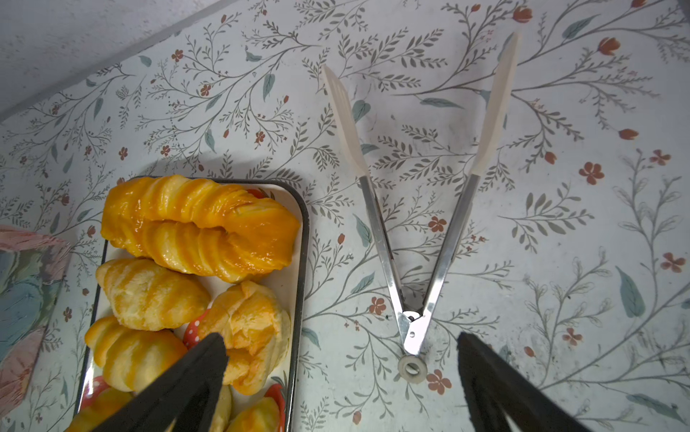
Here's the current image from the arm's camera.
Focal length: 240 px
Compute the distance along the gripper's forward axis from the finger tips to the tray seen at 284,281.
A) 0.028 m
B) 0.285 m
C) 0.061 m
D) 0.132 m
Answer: D
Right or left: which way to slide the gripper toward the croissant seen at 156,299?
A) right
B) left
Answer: B
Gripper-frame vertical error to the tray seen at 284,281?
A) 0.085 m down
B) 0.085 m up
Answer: A
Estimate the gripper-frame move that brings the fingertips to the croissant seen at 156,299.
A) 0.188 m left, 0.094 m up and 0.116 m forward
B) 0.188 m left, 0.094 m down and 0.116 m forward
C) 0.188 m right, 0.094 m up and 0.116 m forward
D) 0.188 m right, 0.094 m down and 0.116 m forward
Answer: B
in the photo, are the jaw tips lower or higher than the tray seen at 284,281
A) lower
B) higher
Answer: A
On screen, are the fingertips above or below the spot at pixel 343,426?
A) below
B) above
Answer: B
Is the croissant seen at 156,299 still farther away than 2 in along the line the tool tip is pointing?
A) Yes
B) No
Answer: A
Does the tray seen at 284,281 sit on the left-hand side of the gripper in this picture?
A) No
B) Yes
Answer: B
